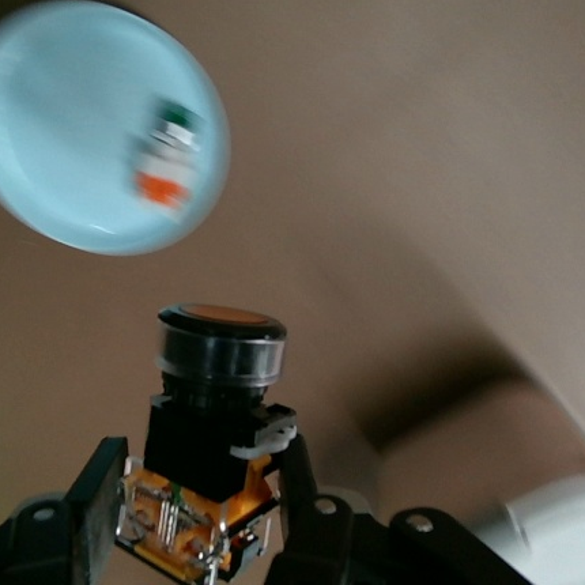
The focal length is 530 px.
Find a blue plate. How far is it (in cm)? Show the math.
Location: (70, 82)
Endpoints: (42, 231), (147, 22)
Size in the image = √((147 - 42)² + (231 - 22)²) = 234 px
Physical size ≈ 17.9 cm
Distance = focal length · physical size / size in the image = 530 · 17.9 / 234 = 40.5 cm
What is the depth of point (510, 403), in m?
0.484
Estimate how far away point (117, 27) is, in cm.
35.6
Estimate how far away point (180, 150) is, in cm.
37.6
